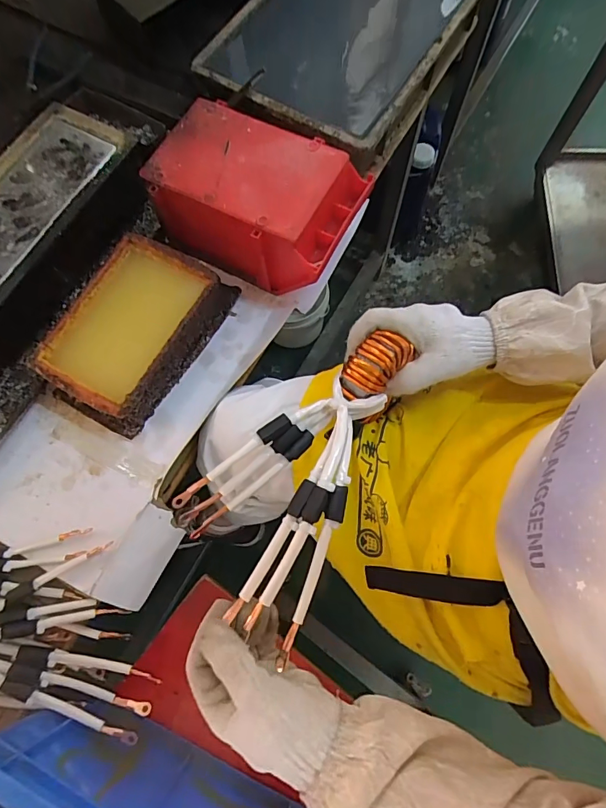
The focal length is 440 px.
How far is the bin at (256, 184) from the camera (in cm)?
52.7
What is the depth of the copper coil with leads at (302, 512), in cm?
37.8
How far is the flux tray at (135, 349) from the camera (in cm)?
51.9
